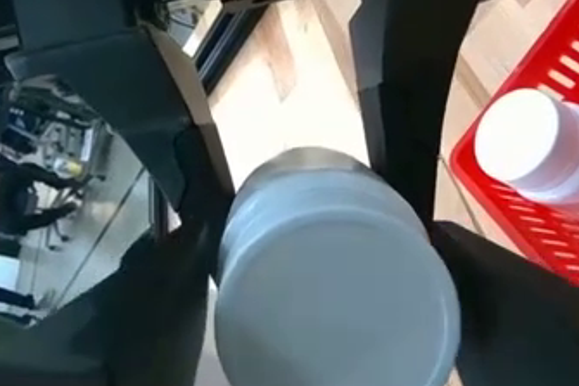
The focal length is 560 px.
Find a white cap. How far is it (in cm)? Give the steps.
Pixel: (531, 134)
Endpoints: (483, 118), (577, 165)
Size in the image = sqrt((577 - 483)^2 + (165 - 118)^2) = 105 px
Actual size ≈ 3.7 cm
Depth = focal length * actual size / size in the image = 560 * 3.7 / 105 = 19.7 cm
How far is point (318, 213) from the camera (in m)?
0.077
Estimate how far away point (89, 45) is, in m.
0.117
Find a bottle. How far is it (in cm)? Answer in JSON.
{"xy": [572, 161], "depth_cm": 19.9}
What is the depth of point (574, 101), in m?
0.240
